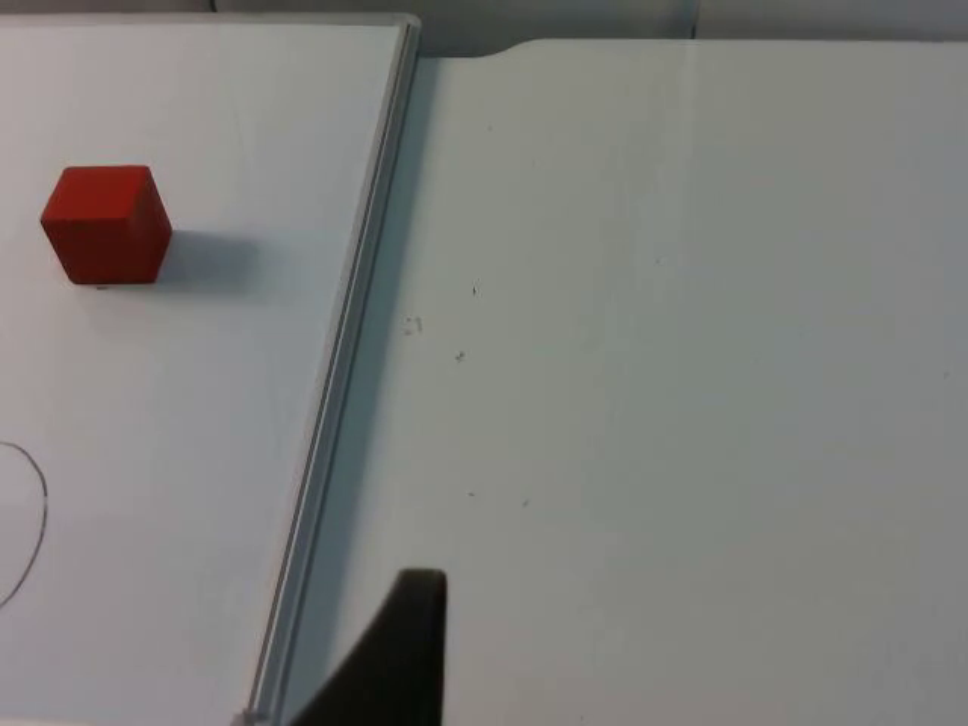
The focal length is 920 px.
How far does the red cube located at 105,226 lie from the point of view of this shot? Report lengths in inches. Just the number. 20.4
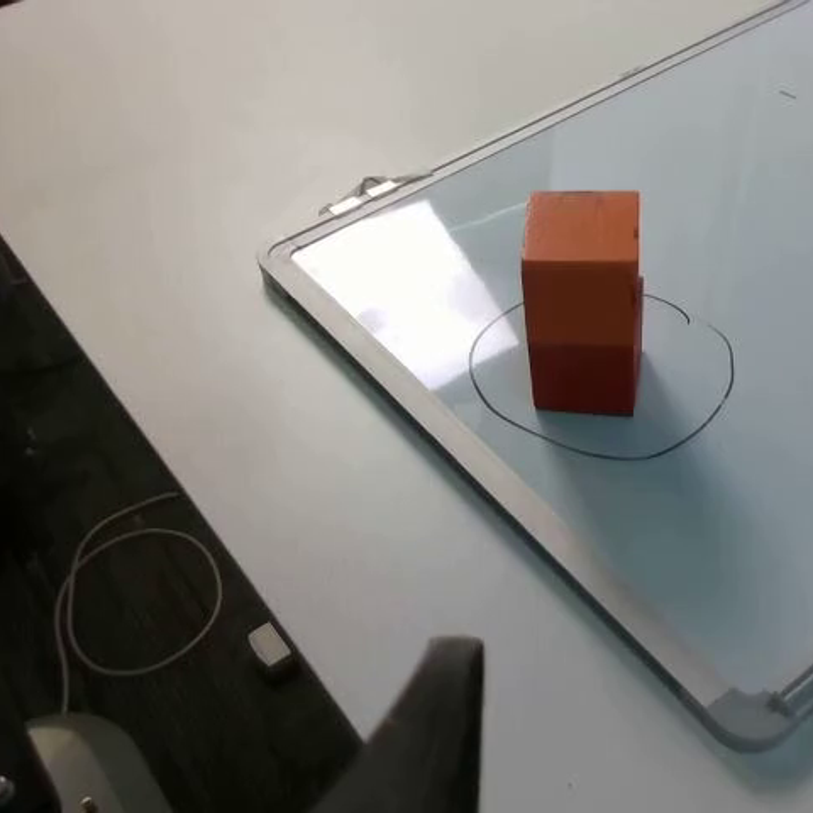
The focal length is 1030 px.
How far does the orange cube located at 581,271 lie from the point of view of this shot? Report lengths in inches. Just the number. 17.1
